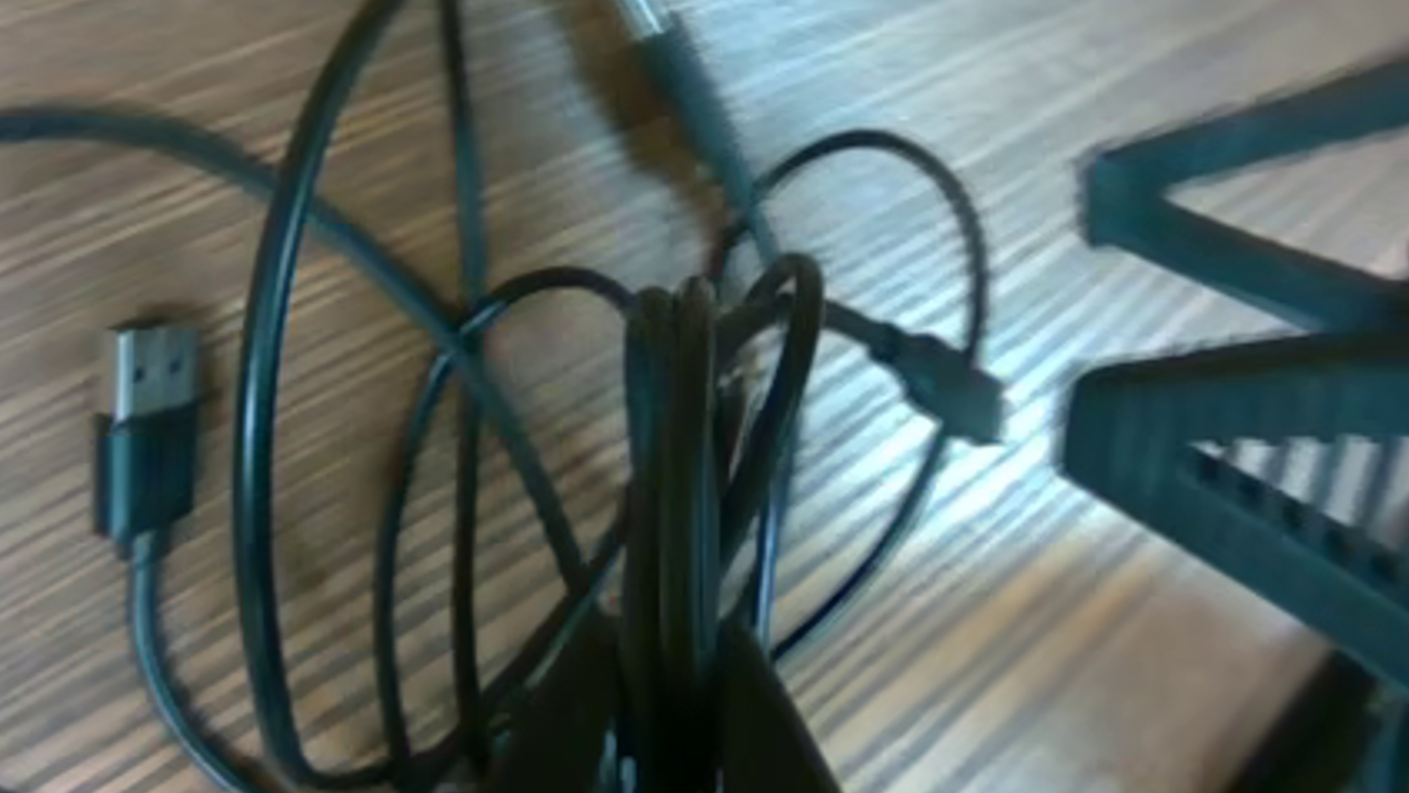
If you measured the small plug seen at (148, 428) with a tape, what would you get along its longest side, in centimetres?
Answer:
3.0
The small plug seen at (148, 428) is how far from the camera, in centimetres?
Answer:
15.2
